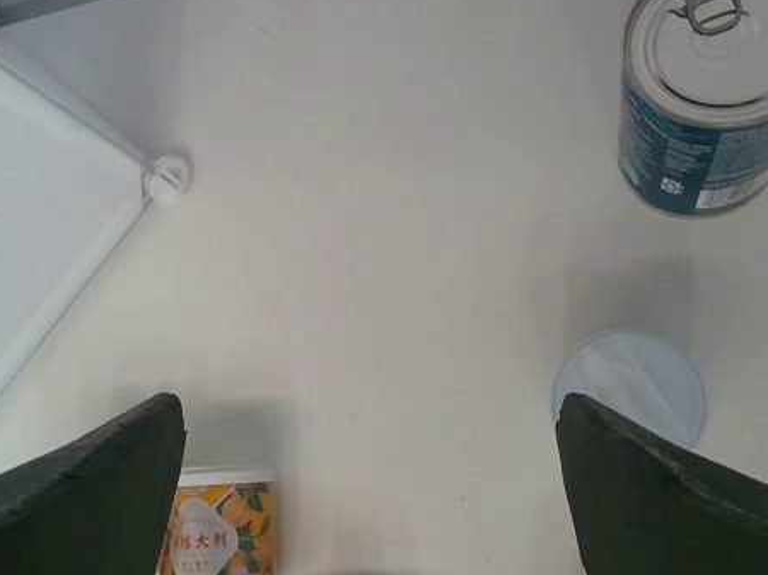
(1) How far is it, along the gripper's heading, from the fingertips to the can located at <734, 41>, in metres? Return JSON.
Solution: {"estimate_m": 0.193}
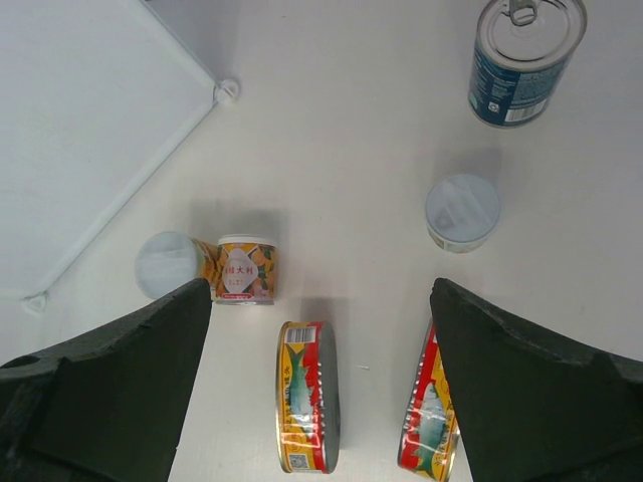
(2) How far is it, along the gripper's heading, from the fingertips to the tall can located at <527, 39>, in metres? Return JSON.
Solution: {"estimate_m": 0.263}
